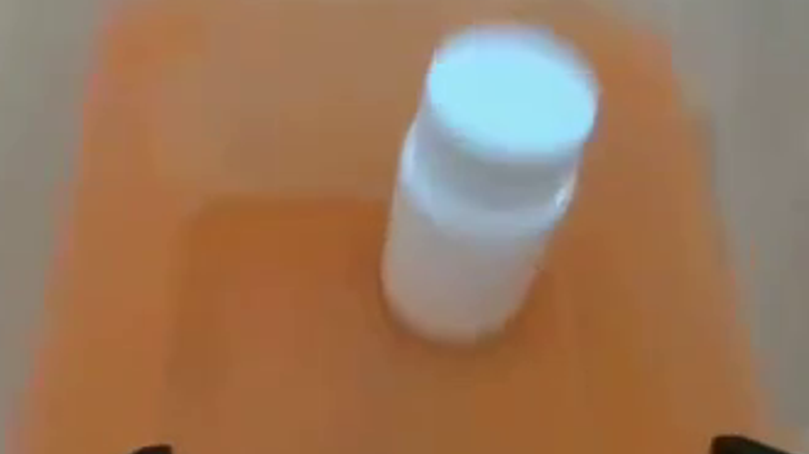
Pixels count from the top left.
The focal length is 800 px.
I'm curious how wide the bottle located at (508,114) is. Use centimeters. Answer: 3.7 cm
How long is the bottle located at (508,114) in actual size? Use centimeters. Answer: 8.0 cm
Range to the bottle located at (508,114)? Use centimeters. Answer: 16.1 cm
